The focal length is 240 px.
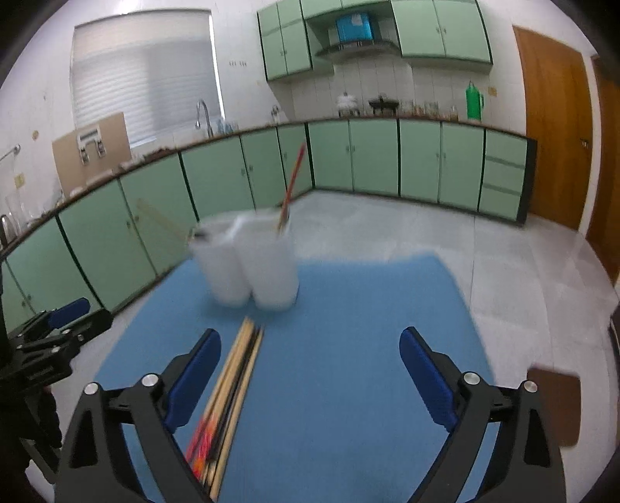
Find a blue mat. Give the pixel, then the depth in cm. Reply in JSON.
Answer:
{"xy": [348, 348], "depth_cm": 27.7}

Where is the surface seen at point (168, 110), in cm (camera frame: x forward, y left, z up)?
(146.1, 121.1, 131.3)

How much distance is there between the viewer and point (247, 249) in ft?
0.950

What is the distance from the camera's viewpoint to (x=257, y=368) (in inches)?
10.46

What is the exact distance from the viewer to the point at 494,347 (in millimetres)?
707

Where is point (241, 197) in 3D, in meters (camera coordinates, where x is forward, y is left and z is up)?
(1.740, 0.524, 0.508)

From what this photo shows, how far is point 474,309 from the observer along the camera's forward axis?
2.926ft

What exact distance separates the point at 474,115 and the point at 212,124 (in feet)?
7.589

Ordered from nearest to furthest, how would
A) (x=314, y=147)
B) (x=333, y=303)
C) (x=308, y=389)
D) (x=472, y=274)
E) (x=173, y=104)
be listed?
(x=308, y=389), (x=333, y=303), (x=472, y=274), (x=173, y=104), (x=314, y=147)

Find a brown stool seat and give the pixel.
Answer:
[553,402]

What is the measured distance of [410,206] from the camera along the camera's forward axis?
1.930 m

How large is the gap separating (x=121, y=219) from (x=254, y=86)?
2058 mm

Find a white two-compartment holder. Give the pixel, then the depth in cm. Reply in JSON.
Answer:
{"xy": [252, 263], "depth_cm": 30.4}

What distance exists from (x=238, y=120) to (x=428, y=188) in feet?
6.474

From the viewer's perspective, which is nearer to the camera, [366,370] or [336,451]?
[336,451]

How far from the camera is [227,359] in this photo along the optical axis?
0.899ft

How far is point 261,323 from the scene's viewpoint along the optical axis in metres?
0.329

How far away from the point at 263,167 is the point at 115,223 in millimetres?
1239

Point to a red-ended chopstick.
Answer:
(293, 180)

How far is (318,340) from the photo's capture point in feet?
0.963

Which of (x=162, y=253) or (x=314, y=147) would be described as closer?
(x=162, y=253)
